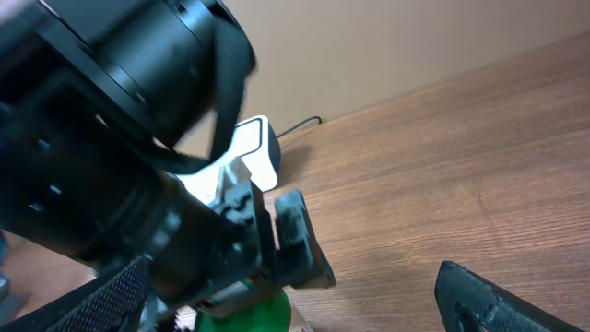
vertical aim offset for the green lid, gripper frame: Down 9.5 cm
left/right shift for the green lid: Left 1.7 cm
